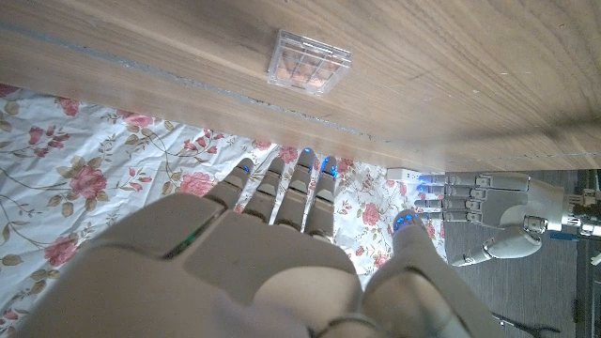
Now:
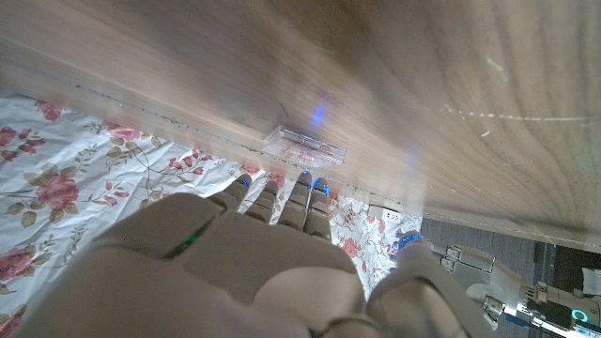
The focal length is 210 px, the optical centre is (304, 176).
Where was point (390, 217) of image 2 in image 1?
[410, 177]
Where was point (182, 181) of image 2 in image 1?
[199, 161]
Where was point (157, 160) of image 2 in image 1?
[172, 143]
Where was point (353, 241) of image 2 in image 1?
[375, 205]
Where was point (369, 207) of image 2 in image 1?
[387, 170]
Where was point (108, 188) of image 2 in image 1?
[132, 174]
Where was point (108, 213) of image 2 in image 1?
[136, 198]
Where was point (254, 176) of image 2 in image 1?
[265, 151]
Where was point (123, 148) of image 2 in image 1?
[139, 135]
